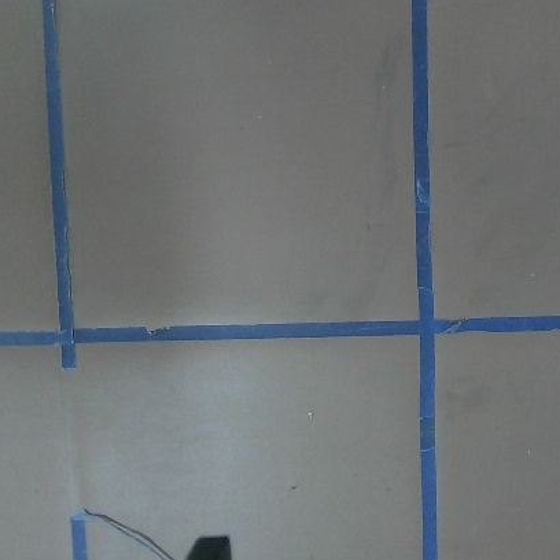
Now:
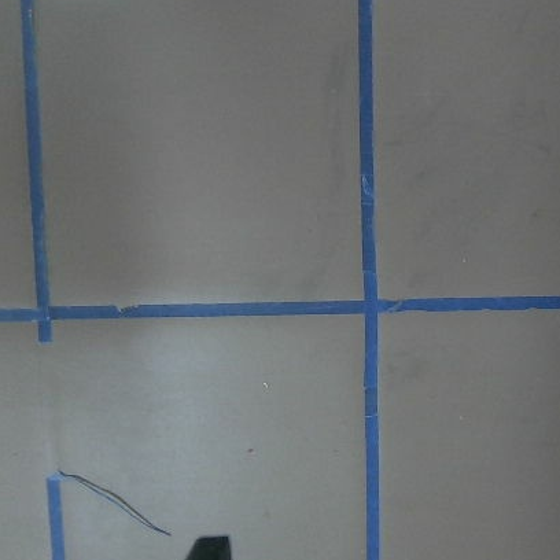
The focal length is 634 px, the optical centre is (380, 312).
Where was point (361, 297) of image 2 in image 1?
[416, 316]
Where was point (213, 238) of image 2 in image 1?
[252, 252]
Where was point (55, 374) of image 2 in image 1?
[80, 402]
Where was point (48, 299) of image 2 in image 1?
[72, 321]
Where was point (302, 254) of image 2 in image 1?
[350, 269]
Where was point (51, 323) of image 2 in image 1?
[75, 346]
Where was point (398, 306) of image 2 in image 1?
[458, 327]
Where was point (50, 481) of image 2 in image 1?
[74, 520]
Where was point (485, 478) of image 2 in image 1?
[556, 519]
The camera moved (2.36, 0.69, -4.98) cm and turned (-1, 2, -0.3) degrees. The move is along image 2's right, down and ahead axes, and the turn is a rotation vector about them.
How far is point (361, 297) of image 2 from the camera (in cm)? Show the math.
In image 1: (416, 316)
Lens distortion: small
Corrected for the turn = (416, 316) rotated by (1, -2, 0.3) degrees = (394, 305)
Shift in x = 394 - 361 = 33 px
Pixels from centre = 394 - 380 = 14 px
Depth = (focal length * move right - pixels from centre * move ahead) / shift = (634 * 2.36 - 14 * (-4.98)) / 33 = (1496.24 - (-69.72)) / 33 = 1565.96 / 33 = 47.5 cm
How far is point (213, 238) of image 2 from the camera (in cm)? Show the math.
In image 1: (252, 252)
Lens distortion: small
Corrected for the turn = (252, 252) rotated by (1, -2, 0.3) degrees = (229, 240)
Shift in x = 229 - 213 = 16 px
Pixels from centre = 229 - 380 = -151 px
Depth = (focal length * move right - pixels from centre * move ahead) / shift = (634 * 2.36 - (-151) * (-4.98)) / 16 = (1496.24 - 751.98) / 16 = 744.26 / 16 = 46.5 cm
